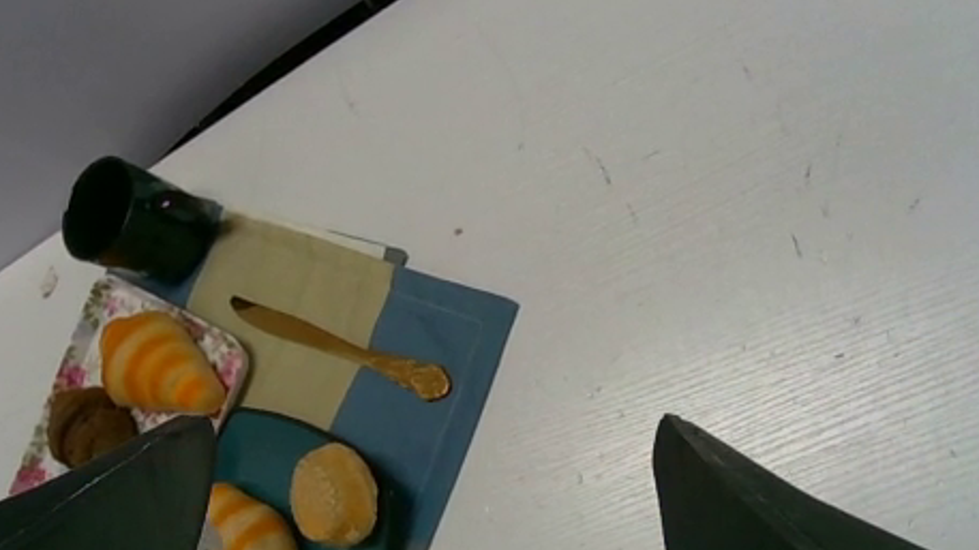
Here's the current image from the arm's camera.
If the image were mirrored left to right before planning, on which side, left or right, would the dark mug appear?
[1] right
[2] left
1
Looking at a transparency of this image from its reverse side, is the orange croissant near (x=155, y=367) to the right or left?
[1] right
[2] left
1
